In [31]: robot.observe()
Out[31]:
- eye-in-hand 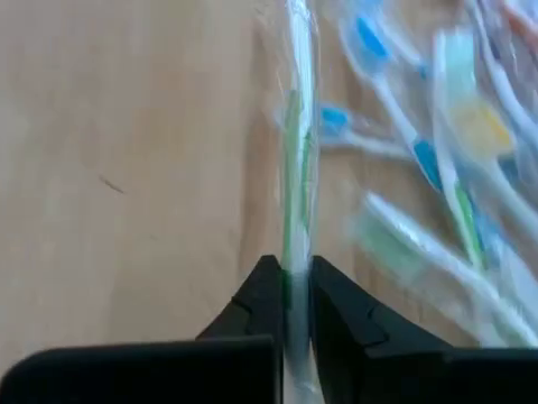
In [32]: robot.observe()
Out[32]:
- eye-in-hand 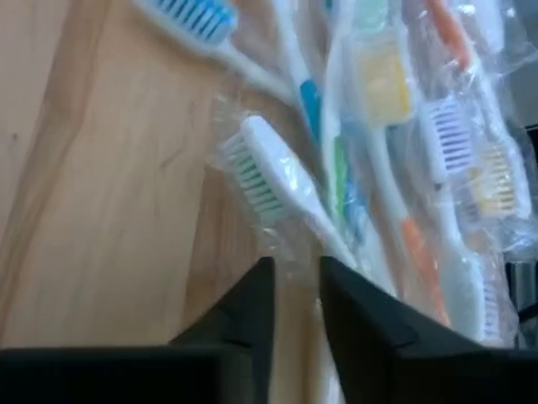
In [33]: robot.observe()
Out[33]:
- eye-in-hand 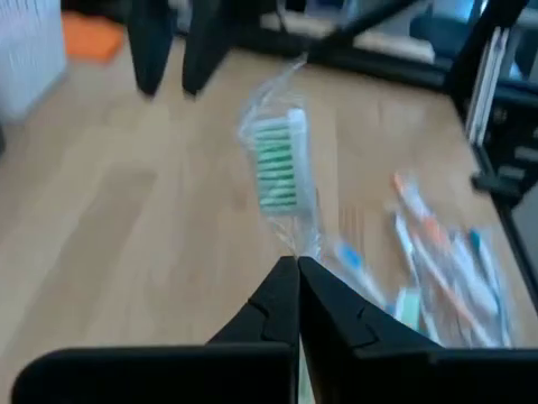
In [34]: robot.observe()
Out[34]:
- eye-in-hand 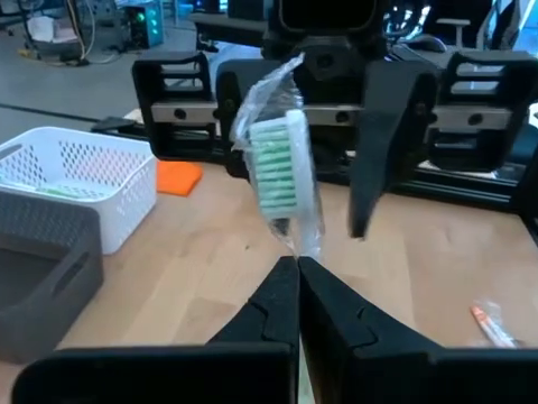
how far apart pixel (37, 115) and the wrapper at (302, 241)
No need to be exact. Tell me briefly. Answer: They're about 129 inches apart.
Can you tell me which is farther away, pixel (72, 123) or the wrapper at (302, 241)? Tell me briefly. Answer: pixel (72, 123)
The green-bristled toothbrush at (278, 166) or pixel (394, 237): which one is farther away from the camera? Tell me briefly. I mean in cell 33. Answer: Pixel (394, 237) is the more distant one.
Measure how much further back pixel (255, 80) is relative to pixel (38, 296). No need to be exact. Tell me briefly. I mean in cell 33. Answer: Roughly 10 inches farther from the camera.
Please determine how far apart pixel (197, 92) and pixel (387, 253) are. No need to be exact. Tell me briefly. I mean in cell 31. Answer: Somewhere around 4 inches.
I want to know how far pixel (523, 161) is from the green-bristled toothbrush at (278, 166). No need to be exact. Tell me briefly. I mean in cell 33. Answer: My estimate is 26 inches.
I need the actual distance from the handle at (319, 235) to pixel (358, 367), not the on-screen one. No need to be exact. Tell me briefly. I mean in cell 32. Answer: Approximately 2 inches.
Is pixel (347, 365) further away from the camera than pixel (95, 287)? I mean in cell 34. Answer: no
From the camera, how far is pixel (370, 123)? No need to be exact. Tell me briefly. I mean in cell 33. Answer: It's about 19 inches away.
